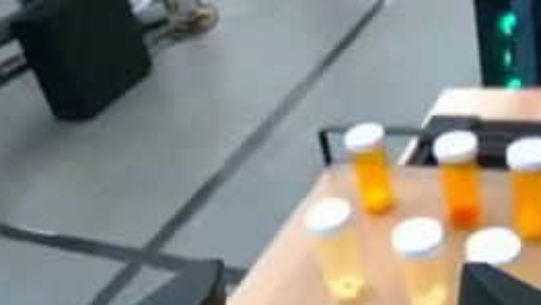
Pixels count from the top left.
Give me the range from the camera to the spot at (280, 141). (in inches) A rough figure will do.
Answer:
~106 inches
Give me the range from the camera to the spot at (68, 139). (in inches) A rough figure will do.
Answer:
~130 inches
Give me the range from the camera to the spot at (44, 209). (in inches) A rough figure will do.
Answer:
~108 inches
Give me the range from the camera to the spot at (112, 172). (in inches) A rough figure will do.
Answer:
~113 inches
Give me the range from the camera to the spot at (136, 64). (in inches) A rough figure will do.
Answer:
~144 inches
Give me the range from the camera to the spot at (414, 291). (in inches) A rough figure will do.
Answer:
~14 inches
